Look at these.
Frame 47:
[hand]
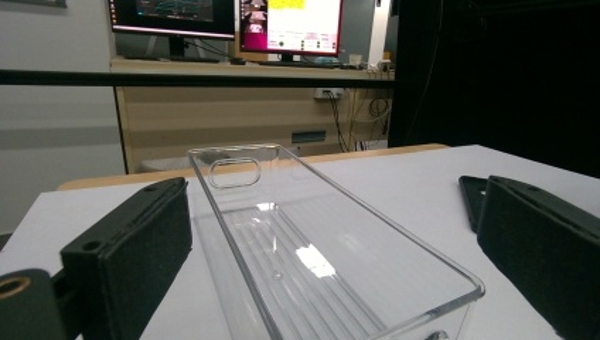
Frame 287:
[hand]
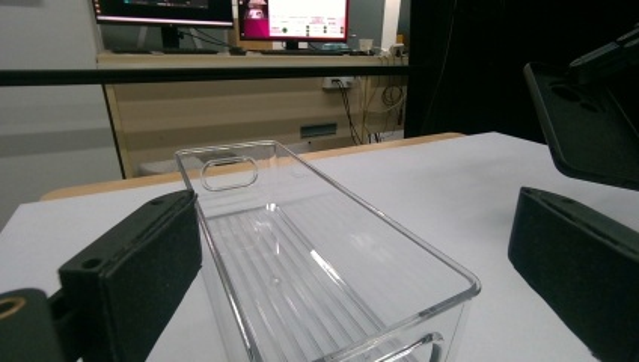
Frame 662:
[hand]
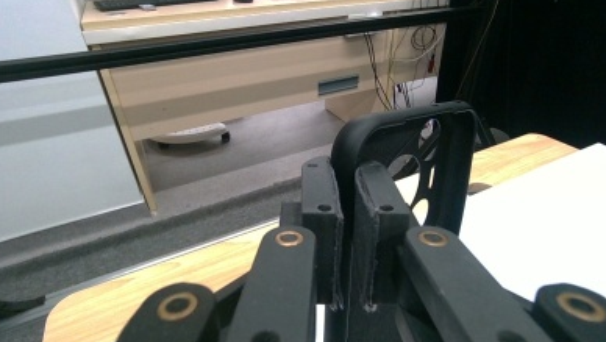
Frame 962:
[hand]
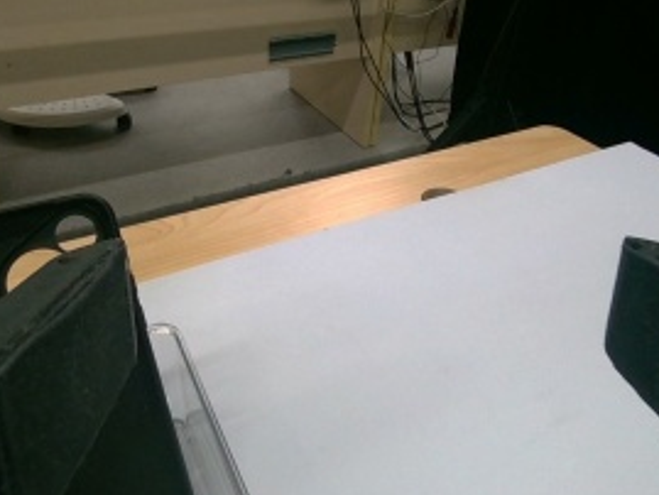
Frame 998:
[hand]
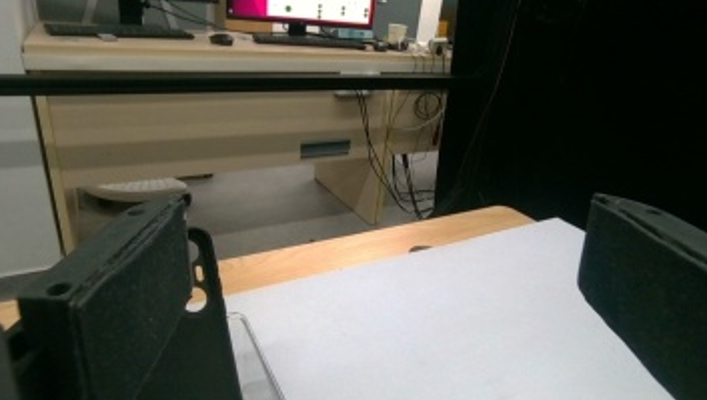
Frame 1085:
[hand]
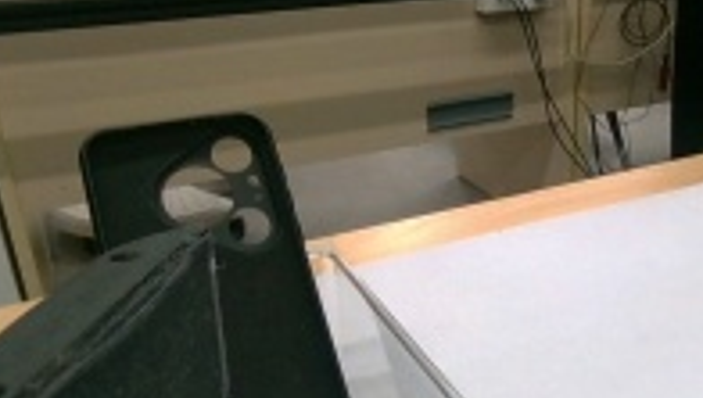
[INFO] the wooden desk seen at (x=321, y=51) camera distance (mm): 1553
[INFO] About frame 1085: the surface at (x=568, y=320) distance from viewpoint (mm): 414
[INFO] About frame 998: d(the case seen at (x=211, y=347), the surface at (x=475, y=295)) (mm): 309
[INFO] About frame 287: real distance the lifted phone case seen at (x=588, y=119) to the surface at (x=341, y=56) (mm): 1500
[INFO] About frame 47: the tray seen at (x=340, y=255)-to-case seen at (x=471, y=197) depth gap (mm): 157
